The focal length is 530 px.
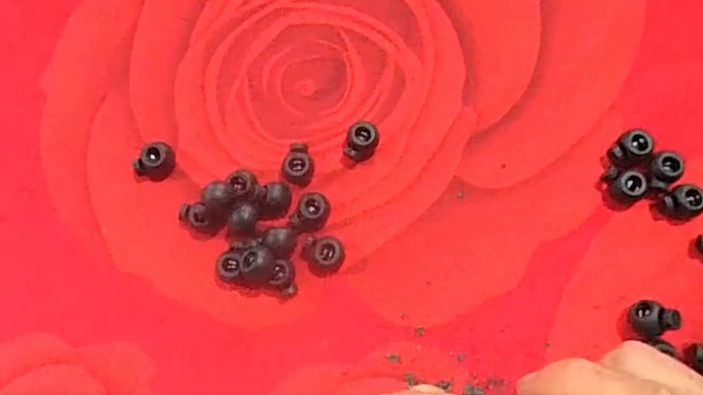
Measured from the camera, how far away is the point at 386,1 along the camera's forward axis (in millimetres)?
275

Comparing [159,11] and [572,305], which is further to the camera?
[159,11]

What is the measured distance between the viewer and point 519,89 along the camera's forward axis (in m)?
0.264

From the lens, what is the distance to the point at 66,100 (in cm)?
26.8

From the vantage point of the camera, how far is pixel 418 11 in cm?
27.4

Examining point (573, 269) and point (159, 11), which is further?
point (159, 11)

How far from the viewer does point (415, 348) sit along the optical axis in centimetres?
24.1

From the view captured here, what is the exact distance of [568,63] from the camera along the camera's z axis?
26.2cm

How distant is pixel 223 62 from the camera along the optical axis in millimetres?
271

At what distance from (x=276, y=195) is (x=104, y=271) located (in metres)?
0.090

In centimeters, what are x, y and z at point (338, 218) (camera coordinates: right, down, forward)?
(-0.6, 1.0, 25.3)

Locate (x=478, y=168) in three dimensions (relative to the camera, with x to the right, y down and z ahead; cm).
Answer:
(6.2, -1.4, 25.7)

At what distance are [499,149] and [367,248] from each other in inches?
3.20

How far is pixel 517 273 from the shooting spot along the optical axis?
24.5 centimetres

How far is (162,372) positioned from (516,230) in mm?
176

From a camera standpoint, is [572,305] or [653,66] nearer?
[572,305]

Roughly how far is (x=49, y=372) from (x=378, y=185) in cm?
17.5

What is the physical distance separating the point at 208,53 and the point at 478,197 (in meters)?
0.156

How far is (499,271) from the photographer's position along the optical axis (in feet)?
0.807

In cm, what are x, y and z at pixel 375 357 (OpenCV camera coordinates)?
(1.1, 7.3, 24.0)

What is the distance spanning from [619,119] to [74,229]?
0.269 metres
